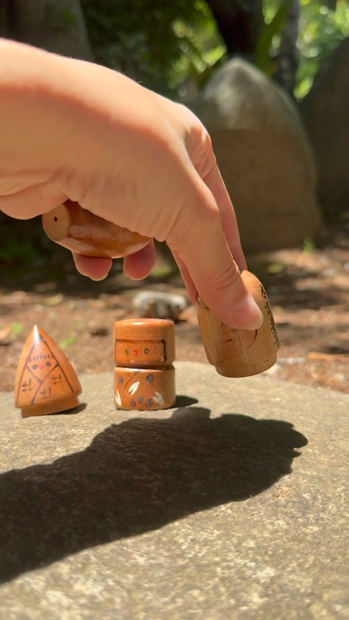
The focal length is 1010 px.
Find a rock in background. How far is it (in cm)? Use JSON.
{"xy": [260, 157], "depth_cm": 303.5}
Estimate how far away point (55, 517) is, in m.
1.030
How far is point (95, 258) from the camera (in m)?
1.093
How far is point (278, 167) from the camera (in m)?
3.062
